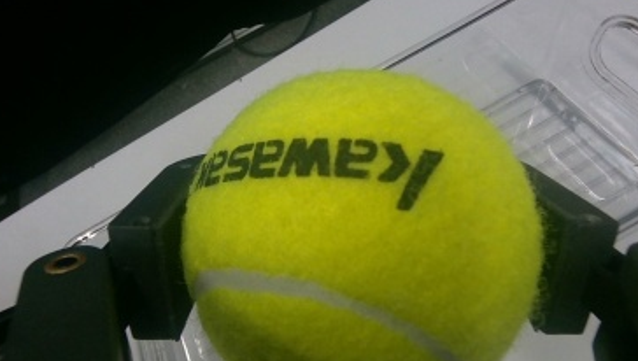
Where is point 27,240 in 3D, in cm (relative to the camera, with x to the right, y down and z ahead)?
(-20.5, 4.3, 26.4)

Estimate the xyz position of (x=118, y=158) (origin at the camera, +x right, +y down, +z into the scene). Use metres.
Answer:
(-0.147, -0.016, 0.278)

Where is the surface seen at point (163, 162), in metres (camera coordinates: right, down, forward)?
(-0.109, -0.013, 0.266)

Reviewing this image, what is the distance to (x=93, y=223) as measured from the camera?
0.257 metres

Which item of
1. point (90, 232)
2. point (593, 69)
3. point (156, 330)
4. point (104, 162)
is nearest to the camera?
point (156, 330)

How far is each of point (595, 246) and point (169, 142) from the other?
10.29 inches

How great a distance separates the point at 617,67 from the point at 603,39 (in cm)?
2.2

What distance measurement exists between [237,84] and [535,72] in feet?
0.648

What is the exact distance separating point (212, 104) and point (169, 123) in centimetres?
3.6

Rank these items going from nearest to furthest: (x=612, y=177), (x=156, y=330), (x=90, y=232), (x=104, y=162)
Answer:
(x=156, y=330) < (x=612, y=177) < (x=90, y=232) < (x=104, y=162)

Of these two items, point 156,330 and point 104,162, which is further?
point 104,162

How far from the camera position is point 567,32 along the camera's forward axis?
23.5cm

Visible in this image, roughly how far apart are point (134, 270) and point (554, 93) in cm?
23.3

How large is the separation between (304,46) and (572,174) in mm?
193

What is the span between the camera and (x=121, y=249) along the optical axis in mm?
71

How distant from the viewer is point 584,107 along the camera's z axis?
209mm

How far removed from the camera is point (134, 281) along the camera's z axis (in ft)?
0.239

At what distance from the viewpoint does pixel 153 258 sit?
7.1 cm

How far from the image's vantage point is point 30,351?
5.2 cm

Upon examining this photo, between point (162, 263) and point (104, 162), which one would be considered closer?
point (162, 263)

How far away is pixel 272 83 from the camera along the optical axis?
276mm

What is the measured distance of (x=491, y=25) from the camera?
25.1 cm

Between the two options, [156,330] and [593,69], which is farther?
[593,69]
